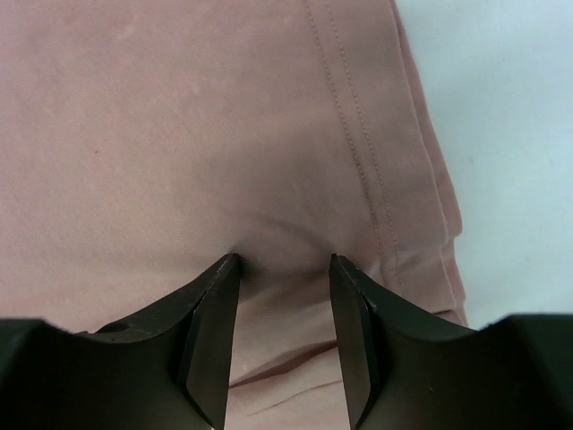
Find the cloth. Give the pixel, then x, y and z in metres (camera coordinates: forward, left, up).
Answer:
(179, 116), at (0.135, 0.040, 0.037)

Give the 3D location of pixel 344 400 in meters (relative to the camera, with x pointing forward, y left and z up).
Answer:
(0.179, -0.031, -0.096)

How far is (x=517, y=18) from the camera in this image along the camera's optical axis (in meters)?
0.12

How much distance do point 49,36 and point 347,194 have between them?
0.12 m

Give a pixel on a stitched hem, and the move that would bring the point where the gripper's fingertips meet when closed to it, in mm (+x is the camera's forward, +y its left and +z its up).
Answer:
(358, 134), offset (-14, -29, 51)

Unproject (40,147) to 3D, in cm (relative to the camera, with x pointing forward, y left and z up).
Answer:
(13.8, 9.6, 2.6)

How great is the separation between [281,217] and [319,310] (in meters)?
0.05

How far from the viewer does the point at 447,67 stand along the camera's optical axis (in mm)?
126

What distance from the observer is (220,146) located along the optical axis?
0.14 m

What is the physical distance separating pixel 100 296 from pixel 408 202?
14.2cm

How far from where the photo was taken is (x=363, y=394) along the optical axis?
3.31 inches

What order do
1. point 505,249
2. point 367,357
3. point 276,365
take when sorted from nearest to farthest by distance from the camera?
point 367,357 < point 505,249 < point 276,365

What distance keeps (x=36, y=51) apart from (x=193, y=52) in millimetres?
56

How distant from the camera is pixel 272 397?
0.580ft

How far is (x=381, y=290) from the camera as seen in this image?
0.327ft

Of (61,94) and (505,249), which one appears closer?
(61,94)

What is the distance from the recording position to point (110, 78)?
0.13 meters

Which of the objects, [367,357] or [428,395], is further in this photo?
[367,357]

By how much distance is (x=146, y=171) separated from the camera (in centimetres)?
14.1
